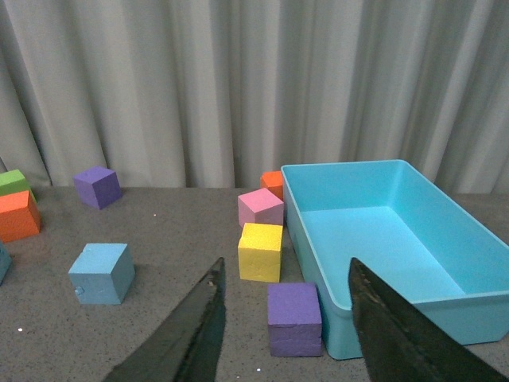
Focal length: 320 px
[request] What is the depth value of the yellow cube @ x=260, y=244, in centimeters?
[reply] 43.9 centimeters
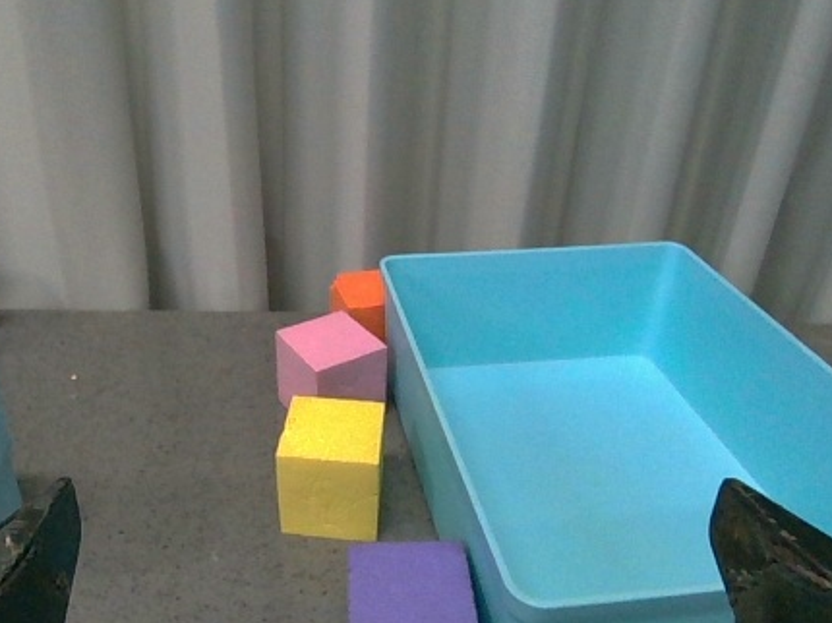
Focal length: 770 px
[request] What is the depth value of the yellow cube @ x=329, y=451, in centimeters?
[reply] 43.9 centimeters
